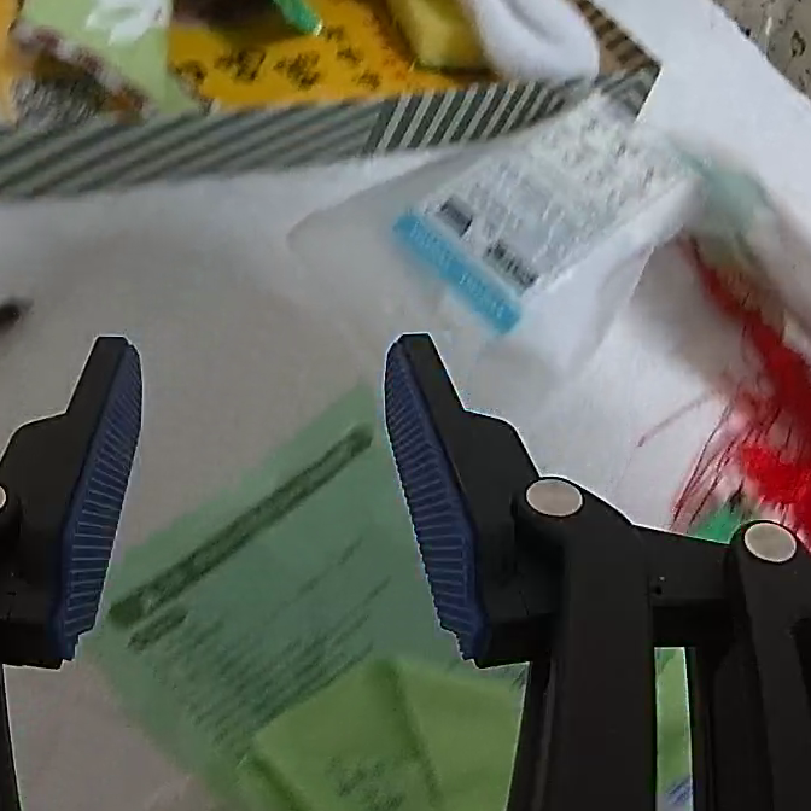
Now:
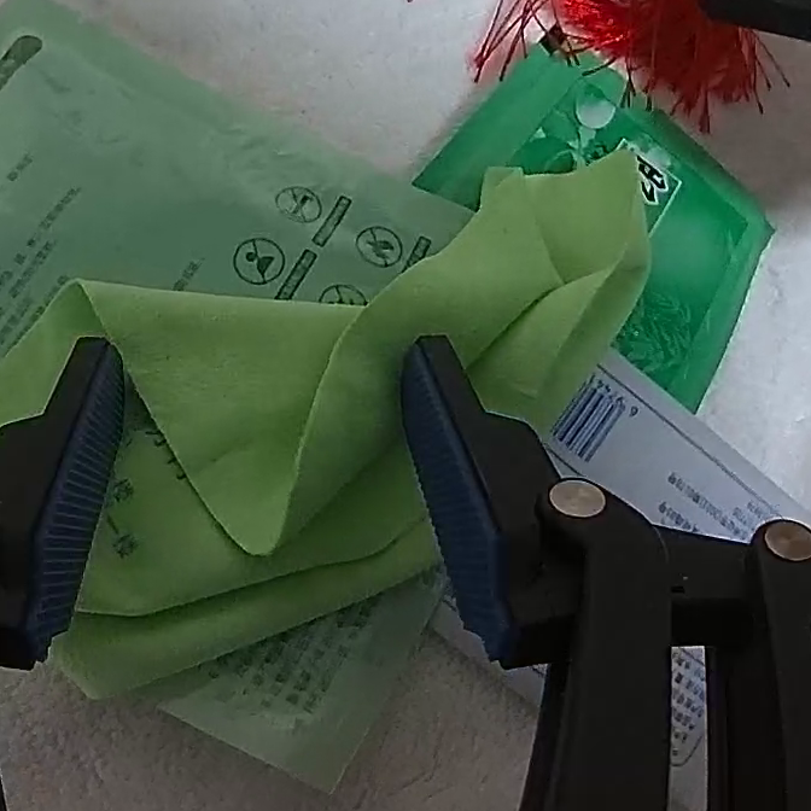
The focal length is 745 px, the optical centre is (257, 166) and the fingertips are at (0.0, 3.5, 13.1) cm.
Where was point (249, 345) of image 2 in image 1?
[504, 716]
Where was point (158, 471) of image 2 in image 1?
[419, 788]
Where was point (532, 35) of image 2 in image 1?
[723, 491]
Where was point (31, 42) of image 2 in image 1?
[365, 435]
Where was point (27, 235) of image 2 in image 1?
[350, 605]
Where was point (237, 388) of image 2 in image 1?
[490, 741]
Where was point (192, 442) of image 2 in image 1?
[448, 775]
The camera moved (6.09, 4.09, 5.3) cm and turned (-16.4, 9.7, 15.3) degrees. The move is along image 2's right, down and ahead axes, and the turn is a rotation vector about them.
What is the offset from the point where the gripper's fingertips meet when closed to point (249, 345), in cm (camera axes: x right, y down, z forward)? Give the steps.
Match in image 1: (504, 716)
Lens distortion: too large to triangulate
Depth by eye ≈ 12.1 cm
Right of the camera = (x − centre x) × depth ÷ focal length = (249 − 257) × 12.1 ÷ 745 = -0.1 cm
Down from the camera = (y − centre y) × depth ÷ focal length = (345 − 166) × 12.1 ÷ 745 = 2.9 cm
From the fingertips = (right, down, depth) − fingertips = (-0.1, 2.9, 12.1) − (0.0, 3.5, 13.1) = (-0.1, -0.6, -1.0) cm
Between the fingers? yes
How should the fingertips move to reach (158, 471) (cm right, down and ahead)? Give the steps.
Match in image 1: (419, 788)
Lens distortion: too large to triangulate
Depth by eye ≈ 11.2 cm
Right of the camera ≈ -1.6 cm
Down from the camera ≈ 4.9 cm
From the fingertips = (right, down, depth) − fingertips = (-1.6, 4.9, 11.2) − (0.0, 3.5, 13.1) = (-1.6, 1.4, -1.9) cm
Between the fingers? yes
